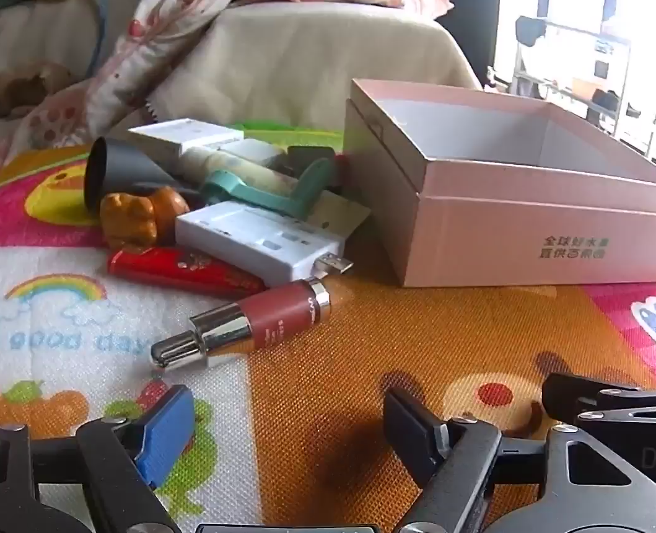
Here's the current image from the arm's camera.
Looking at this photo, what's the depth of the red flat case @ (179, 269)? 0.213 m
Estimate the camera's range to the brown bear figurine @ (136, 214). 0.226 m
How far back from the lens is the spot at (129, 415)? 0.151 m
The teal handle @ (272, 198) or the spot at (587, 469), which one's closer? The spot at (587, 469)
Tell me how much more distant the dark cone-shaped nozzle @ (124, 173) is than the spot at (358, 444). 0.099 m
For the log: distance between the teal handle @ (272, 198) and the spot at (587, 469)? 0.215 m
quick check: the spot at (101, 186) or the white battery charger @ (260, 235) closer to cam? The white battery charger @ (260, 235)
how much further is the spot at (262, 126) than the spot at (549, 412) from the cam 0.297 m
